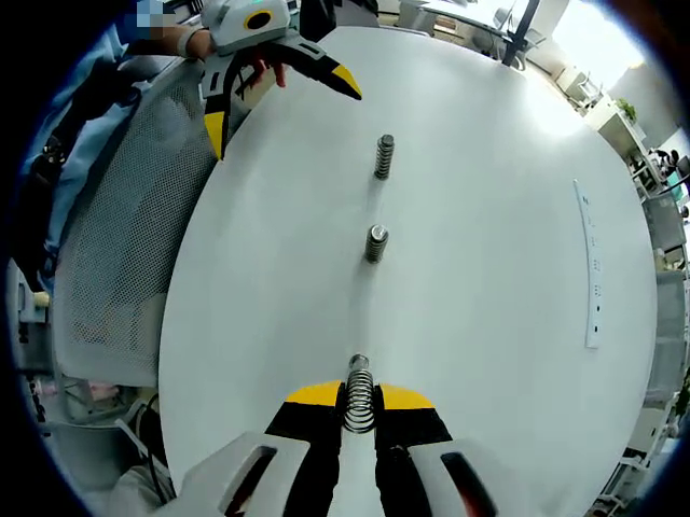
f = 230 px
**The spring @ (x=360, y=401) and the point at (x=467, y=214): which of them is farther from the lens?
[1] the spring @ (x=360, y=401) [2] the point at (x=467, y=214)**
2

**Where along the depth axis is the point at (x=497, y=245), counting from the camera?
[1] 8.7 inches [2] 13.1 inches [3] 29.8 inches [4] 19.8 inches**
1

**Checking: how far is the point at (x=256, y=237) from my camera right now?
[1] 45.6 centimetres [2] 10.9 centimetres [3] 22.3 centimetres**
3

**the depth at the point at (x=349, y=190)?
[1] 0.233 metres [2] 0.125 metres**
1

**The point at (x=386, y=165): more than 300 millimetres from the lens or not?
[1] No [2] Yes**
1

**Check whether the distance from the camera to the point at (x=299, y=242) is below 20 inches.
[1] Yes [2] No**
1

